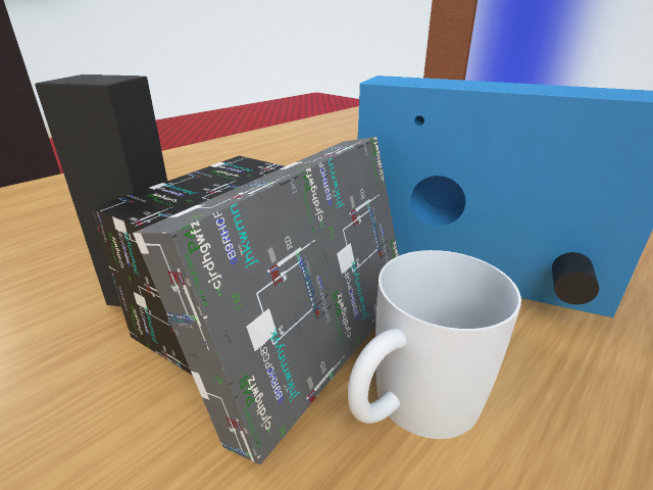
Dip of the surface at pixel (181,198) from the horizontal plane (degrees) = 0 degrees
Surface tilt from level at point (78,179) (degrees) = 90 degrees
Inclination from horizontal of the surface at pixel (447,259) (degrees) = 90 degrees
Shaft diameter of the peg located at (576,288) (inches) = 1.1 in
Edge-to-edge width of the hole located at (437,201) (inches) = 1.7 in
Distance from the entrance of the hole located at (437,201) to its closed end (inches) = 1.4 in
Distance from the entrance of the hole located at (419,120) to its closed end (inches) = 0.5 in
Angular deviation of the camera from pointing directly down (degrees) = 61 degrees
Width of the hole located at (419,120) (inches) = 0.3 in
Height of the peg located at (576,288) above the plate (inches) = 1.2 in
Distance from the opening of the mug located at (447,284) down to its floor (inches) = 3.1 in
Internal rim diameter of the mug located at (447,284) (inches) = 2.7 in
